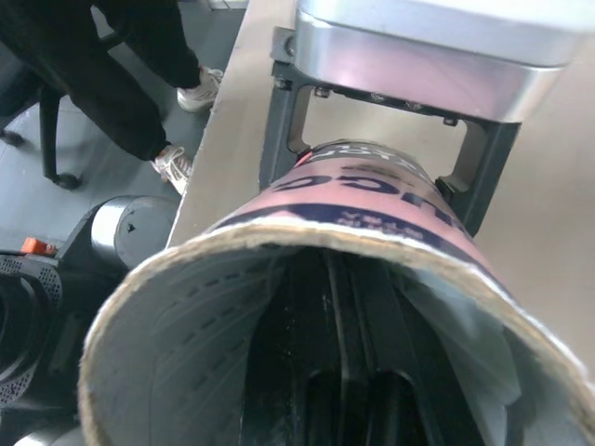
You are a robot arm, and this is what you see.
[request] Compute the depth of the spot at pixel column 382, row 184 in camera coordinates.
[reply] 6.4cm
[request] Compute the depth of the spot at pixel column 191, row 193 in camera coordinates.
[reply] 21.2cm
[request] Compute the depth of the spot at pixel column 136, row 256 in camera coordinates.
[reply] 31.7cm
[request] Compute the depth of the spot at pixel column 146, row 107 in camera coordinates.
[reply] 86.3cm
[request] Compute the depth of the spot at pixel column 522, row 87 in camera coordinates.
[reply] 7.6cm
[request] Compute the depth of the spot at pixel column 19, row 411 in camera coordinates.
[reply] 25.3cm
